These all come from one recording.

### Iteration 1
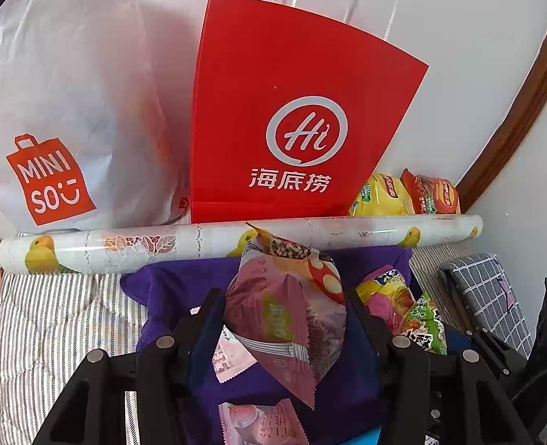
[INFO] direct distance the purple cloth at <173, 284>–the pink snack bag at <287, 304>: 17 cm.
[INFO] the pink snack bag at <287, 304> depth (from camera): 10 cm.
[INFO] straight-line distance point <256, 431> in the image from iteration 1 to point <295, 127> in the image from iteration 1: 28 cm.
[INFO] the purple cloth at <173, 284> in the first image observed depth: 23 cm.

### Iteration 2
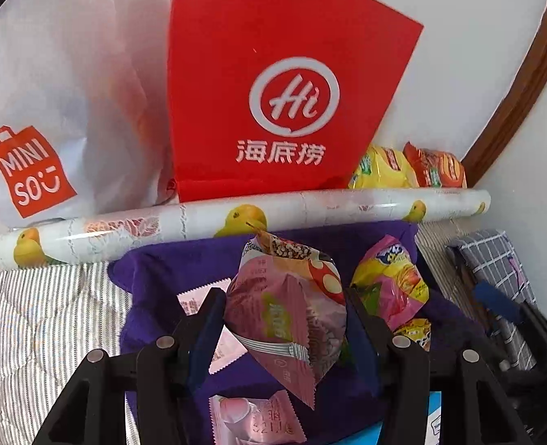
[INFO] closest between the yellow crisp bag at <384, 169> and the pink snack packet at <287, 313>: The pink snack packet.
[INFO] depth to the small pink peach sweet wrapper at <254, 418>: 15 cm.
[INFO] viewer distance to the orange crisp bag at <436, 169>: 42 cm.
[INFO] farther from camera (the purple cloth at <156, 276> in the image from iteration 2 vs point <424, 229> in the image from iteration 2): Point <424, 229> in the image from iteration 2.
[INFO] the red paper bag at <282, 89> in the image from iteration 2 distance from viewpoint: 20 cm.

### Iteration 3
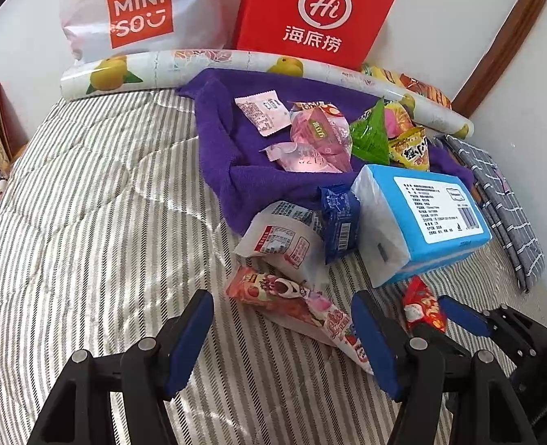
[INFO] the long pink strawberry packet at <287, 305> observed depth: 15 cm.
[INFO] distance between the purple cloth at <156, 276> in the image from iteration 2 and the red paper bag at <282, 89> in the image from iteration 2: 20 cm.
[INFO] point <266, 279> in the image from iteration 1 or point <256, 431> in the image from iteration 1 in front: Point <266, 279> in the image from iteration 1.

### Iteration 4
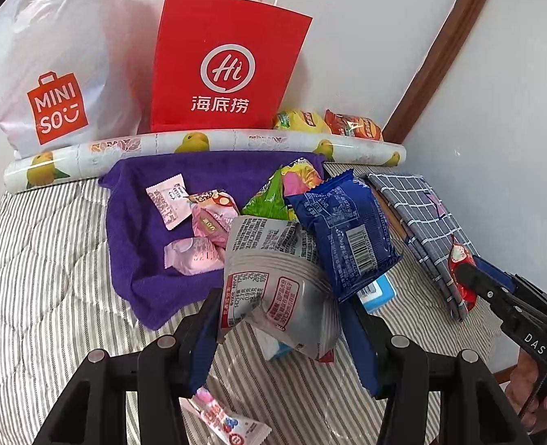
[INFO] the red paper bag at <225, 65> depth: 32 cm.
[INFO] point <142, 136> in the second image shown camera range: 22 cm.
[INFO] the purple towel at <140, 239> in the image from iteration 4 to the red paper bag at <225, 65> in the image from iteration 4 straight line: 27 cm.
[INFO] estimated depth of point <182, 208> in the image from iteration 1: 31 cm.
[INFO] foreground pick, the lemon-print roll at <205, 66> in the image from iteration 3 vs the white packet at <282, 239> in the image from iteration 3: The white packet.
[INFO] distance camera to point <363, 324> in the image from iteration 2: 8 cm.
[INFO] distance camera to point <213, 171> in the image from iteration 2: 26 cm.
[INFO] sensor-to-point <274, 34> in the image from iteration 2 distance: 15 cm.
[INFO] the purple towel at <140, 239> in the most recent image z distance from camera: 26 cm.
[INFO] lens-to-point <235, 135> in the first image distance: 22 cm.
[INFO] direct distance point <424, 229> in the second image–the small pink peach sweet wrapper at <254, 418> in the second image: 37 cm.
